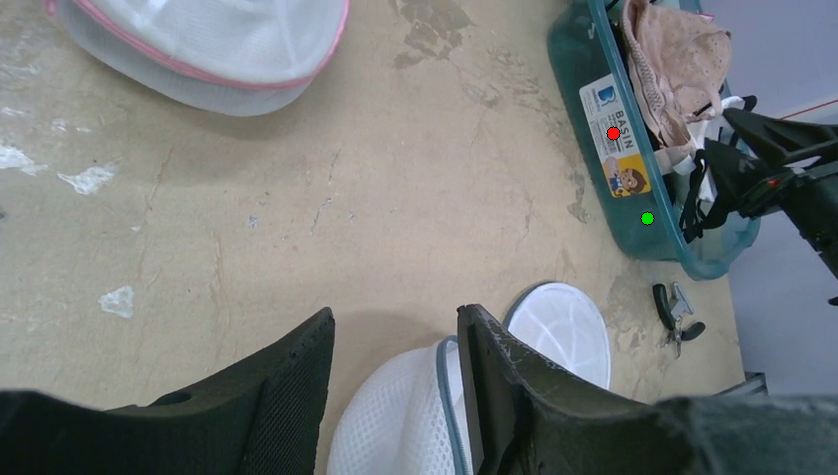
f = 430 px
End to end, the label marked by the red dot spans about 12.5 cm.
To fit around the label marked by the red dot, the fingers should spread 4.0 cm.
